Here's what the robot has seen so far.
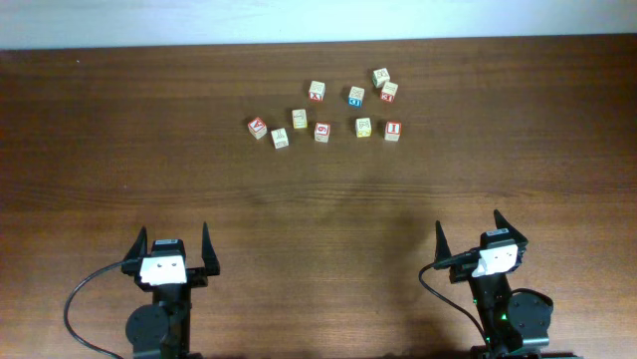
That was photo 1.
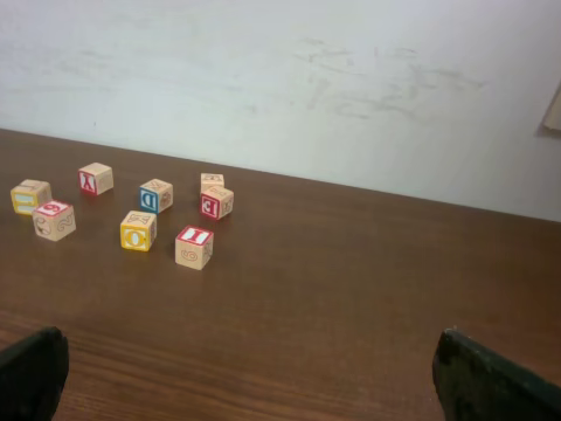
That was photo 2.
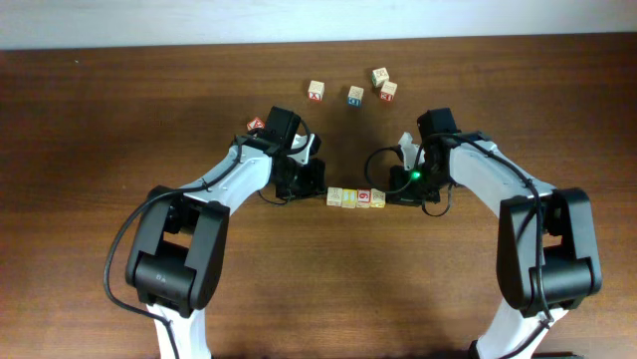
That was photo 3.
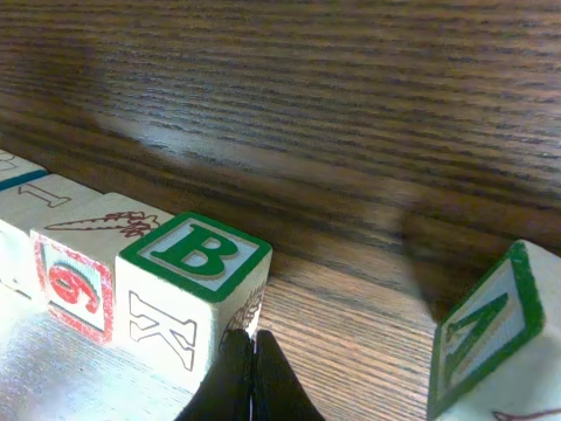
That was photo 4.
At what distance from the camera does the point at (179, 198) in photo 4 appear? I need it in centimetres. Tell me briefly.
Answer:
Estimated at 11.2 centimetres.
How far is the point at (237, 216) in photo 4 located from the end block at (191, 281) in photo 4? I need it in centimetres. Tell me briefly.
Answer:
Around 2.7 centimetres.
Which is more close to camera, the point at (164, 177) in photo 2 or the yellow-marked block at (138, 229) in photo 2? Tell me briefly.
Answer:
The nearer one is the yellow-marked block at (138, 229) in photo 2.
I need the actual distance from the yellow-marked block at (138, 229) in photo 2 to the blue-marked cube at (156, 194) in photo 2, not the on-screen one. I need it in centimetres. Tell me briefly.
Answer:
It comes to 7.9 centimetres.
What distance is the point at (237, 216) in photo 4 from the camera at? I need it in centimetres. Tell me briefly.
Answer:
Roughly 10.6 centimetres from the viewpoint.
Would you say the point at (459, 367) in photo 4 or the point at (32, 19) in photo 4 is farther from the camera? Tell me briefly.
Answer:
The point at (32, 19) in photo 4 is farther.
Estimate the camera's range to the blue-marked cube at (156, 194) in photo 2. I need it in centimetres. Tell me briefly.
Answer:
I'd say 45.2 centimetres.
